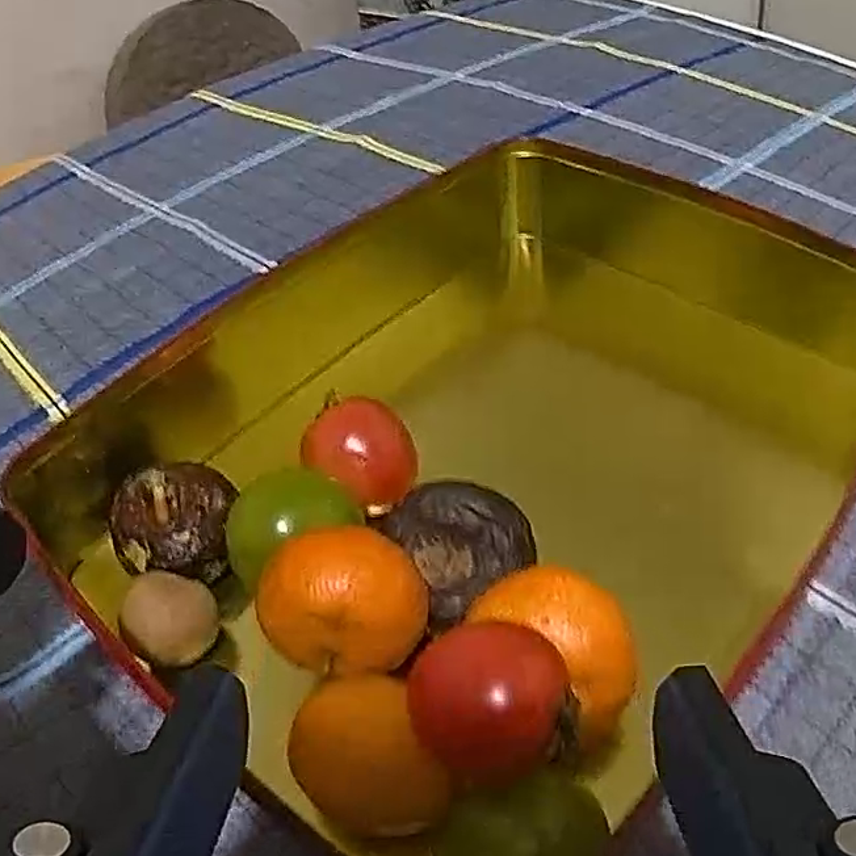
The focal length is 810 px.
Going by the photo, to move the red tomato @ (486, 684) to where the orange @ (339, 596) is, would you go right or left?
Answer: left
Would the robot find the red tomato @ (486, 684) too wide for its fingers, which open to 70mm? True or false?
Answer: false
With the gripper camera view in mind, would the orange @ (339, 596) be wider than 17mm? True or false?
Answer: true
